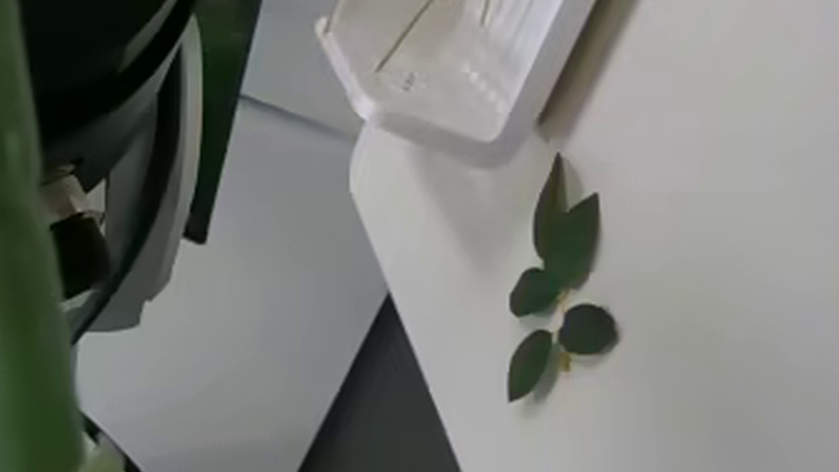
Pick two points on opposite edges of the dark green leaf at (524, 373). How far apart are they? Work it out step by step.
Real span ~ 4.5 cm
Opposite edges: (511, 401), (545, 331)
Span in pixels = sqrt((545 - 511)**2 + (401 - 331)**2) = 78 px
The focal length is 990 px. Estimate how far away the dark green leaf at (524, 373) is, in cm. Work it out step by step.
Depth = focal length * real span / span in pixels = 990 * 4.5 / 78 = 57.1 cm
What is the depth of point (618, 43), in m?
0.611
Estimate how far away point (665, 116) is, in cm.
53.6
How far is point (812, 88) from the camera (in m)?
0.438
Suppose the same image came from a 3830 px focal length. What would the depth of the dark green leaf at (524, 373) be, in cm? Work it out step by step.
Depth = focal length * real span / span in pixels = 3830 * 4.5 / 78 = 221.0 cm
